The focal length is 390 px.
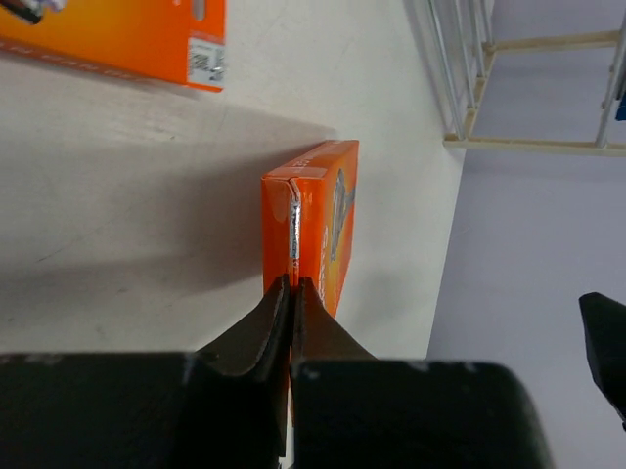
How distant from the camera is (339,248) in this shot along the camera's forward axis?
8.39 inches

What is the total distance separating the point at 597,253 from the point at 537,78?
1.049 feet

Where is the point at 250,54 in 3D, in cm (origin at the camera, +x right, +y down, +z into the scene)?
(-3.6, -10.9, 22.6)

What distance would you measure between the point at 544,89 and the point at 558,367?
1.597 ft

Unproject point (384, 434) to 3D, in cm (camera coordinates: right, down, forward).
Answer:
(0.6, 1.5, 2.9)

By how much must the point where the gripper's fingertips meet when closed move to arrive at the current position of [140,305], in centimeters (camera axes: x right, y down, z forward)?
(-8.3, 1.7, 4.7)

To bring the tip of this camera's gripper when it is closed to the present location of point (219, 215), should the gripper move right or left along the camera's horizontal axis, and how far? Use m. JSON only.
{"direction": "left", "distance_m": 0.050}

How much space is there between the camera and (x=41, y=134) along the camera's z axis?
0.147 meters

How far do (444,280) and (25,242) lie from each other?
28.62 inches

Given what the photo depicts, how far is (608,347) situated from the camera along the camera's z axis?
25.7cm

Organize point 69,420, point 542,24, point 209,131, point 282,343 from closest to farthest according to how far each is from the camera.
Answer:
point 69,420, point 282,343, point 209,131, point 542,24

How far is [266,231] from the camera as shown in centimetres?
14.7

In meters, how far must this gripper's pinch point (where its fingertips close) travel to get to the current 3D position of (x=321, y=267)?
0.011

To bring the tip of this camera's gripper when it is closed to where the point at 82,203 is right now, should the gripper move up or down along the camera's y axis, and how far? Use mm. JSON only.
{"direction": "up", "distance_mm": 32}

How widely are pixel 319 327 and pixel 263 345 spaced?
0.016m

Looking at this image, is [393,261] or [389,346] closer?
[393,261]

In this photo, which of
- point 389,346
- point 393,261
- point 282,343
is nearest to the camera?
point 282,343

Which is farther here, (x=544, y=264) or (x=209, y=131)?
(x=544, y=264)

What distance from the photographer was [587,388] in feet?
2.081

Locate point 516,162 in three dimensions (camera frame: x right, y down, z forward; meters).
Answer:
(0.373, -0.138, 0.692)

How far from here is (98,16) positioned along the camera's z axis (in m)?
0.133

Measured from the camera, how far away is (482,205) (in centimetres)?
72.5

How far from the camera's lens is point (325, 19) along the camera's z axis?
10.96 inches

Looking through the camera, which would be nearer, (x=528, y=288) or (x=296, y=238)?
(x=296, y=238)

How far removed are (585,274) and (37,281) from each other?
0.748 m

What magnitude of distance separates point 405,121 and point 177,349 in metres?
0.343

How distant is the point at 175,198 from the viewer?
0.664 ft
